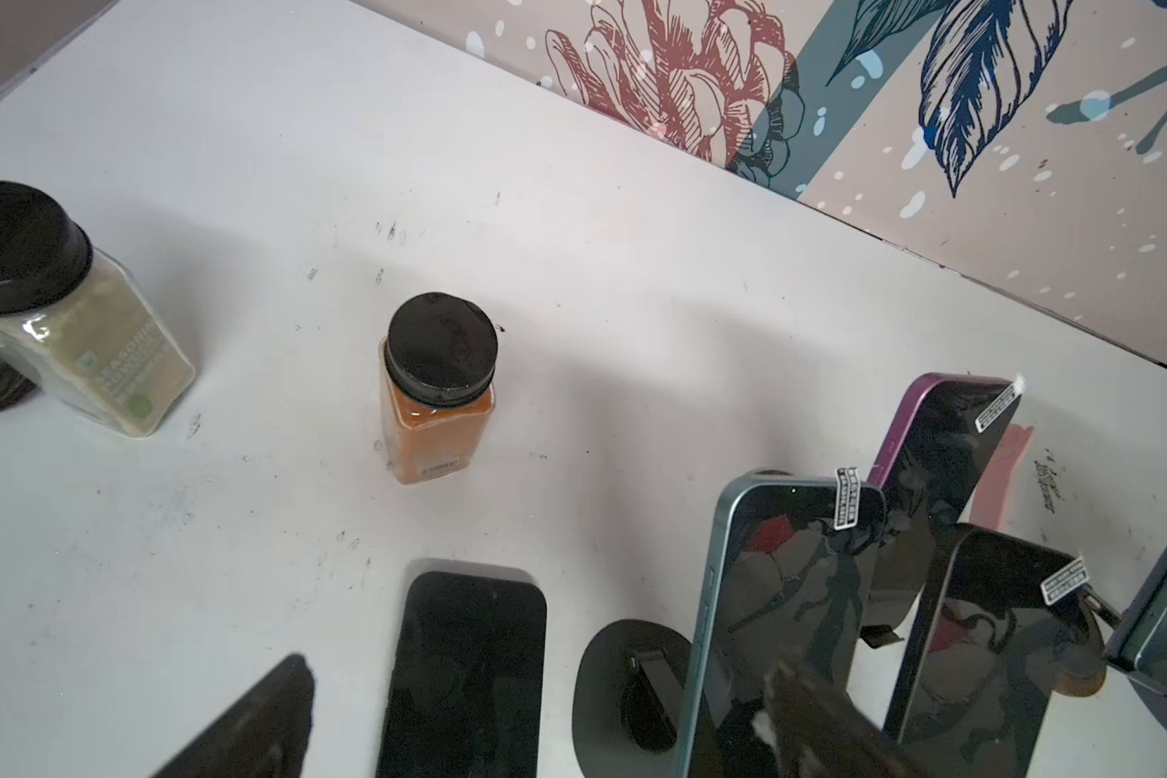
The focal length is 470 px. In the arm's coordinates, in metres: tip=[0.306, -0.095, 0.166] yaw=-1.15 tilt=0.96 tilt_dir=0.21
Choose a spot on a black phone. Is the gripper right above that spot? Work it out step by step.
Black phone: at (458, 756)
Where the gripper would land: (439, 667)
Error right in the picture ~ 0.012 m
Error up in the picture ~ -0.033 m
Picture right, in the arm's axes = (cos(yaw), sin(yaw)) = (cos(-1.15), sin(-1.15)) = (0.408, -0.913)
Picture up, in the arm's axes = (-sin(yaw), cos(yaw)) = (0.913, 0.408)
Move = error right * picture right + error up * picture up = 0.012 * (0.408, -0.913) + (-0.033) * (0.913, 0.408) = (-0.025, -0.024) m
Target = tip + move = (0.306, -0.095) + (-0.025, -0.024) = (0.281, -0.119) m
Distance to move = sqrt((-0.025)**2 + (-0.024)**2) = 0.035 m
Lined up (within 0.02 m)? 0.035 >= 0.02, so no
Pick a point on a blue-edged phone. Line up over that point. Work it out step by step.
Blue-edged phone: at (786, 568)
Where the gripper would land: (439, 667)
Error right in the picture ~ 0.104 m
Error up in the picture ~ 0.029 m
Picture right, in the arm's axes = (cos(yaw), sin(yaw)) = (cos(-1.15), sin(-1.15)) = (0.408, -0.913)
Picture up, in the arm's axes = (-sin(yaw), cos(yaw)) = (0.913, 0.408)
Move = error right * picture right + error up * picture up = 0.104 * (0.408, -0.913) + 0.029 * (0.913, 0.408) = (0.069, -0.083) m
Target = tip + move = (0.306, -0.095) + (0.069, -0.083) = (0.375, -0.178) m
Distance to move = sqrt(0.069**2 + (-0.083)**2) = 0.108 m
Lined up before the move (within 0.02 m)? 0.108 >= 0.02, so no
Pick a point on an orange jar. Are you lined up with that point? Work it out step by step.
Orange jar: at (439, 345)
Where the gripper would land: (439, 667)
Error right in the picture ~ -0.021 m
Error up in the picture ~ 0.103 m
Picture right, in the arm's axes = (cos(yaw), sin(yaw)) = (cos(-1.15), sin(-1.15)) = (0.408, -0.913)
Picture up, in the arm's axes = (-sin(yaw), cos(yaw)) = (0.913, 0.408)
Move = error right * picture right + error up * picture up = -0.021 * (0.408, -0.913) + 0.103 * (0.913, 0.408) = (0.085, 0.061) m
Target = tip + move = (0.306, -0.095) + (0.085, 0.061) = (0.391, -0.034) m
Distance to move = sqrt(0.085**2 + 0.061**2) = 0.105 m
Lined up (within 0.02 m)? 0.105 >= 0.02, so no
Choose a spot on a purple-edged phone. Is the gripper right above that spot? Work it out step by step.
Purple-edged phone: at (953, 414)
Where the gripper would land: (439, 667)
Error right in the picture ~ 0.210 m
Error up in the picture ~ 0.095 m
Picture right, in the arm's axes = (cos(yaw), sin(yaw)) = (cos(-1.15), sin(-1.15)) = (0.408, -0.913)
Picture up, in the arm's axes = (-sin(yaw), cos(yaw)) = (0.913, 0.408)
Move = error right * picture right + error up * picture up = 0.210 * (0.408, -0.913) + 0.095 * (0.913, 0.408) = (0.172, -0.153) m
Target = tip + move = (0.306, -0.095) + (0.172, -0.153) = (0.478, -0.248) m
Distance to move = sqrt(0.172**2 + (-0.153)**2) = 0.230 m
Lined up (within 0.02 m)? 0.230 >= 0.02, so no
